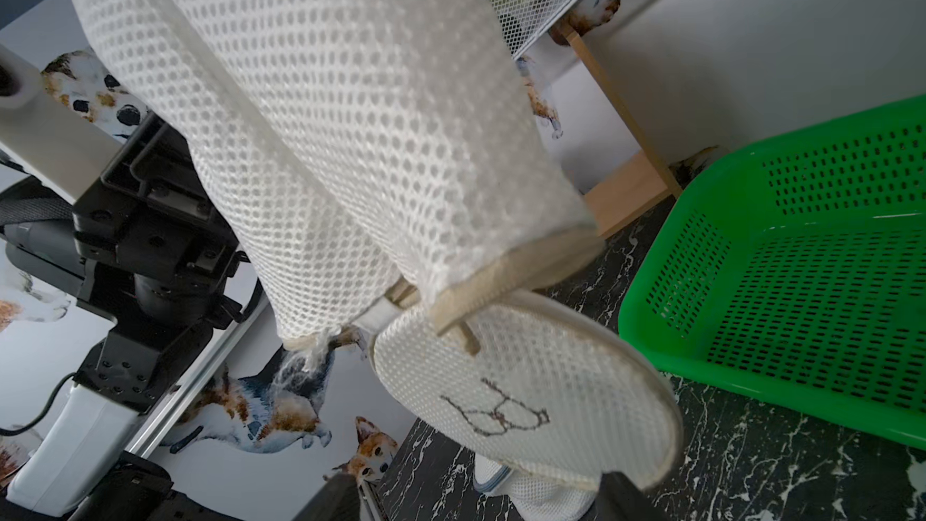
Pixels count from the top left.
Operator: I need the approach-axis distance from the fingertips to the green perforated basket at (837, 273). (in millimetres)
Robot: 253 millimetres
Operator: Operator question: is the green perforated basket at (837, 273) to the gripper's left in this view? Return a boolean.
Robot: False
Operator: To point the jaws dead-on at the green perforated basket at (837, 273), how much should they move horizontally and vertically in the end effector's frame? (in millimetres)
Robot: Right by 345 millimetres / down by 53 millimetres
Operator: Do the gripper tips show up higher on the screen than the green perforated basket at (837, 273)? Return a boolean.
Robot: False
